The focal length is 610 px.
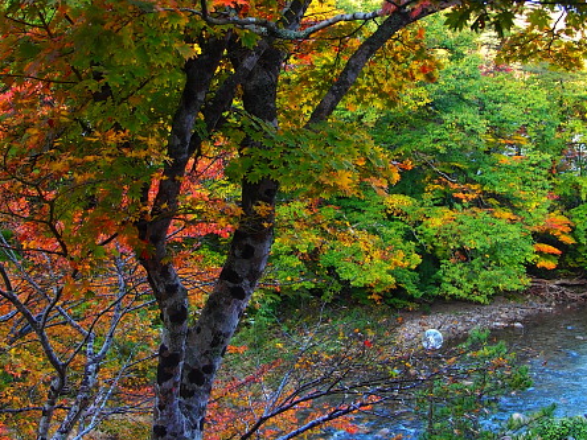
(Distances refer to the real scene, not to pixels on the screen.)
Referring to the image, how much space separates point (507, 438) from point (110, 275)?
7632 millimetres

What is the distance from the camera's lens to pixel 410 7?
2.89 meters

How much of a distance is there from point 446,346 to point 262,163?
1325 cm

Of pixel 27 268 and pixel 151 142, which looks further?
pixel 27 268

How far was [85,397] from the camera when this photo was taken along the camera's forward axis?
5006 millimetres

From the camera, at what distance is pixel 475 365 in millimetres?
6063

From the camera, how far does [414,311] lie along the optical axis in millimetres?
18839

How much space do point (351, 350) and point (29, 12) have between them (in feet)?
19.6

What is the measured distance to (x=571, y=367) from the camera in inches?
553

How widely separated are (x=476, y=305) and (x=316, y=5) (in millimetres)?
15213

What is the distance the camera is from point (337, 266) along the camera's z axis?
15497mm

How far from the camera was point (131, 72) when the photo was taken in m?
2.86

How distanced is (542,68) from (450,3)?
17583 millimetres

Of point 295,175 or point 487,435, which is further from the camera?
point 487,435

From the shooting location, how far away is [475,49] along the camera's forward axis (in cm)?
1801

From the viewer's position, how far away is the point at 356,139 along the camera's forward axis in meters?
3.69

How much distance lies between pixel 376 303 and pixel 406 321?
1483 millimetres

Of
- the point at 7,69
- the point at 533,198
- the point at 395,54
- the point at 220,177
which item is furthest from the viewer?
the point at 533,198

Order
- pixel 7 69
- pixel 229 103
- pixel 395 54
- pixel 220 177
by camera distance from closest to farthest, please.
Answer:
pixel 7 69 < pixel 229 103 < pixel 395 54 < pixel 220 177

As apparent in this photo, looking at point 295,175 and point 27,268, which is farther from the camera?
point 27,268

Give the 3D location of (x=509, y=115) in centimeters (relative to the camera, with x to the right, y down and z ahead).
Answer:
(590, -290, 1676)

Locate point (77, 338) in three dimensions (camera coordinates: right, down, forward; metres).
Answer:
(-2.44, 1.32, 6.93)

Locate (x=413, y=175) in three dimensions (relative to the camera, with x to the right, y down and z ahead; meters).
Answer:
(3.59, -1.40, 18.51)
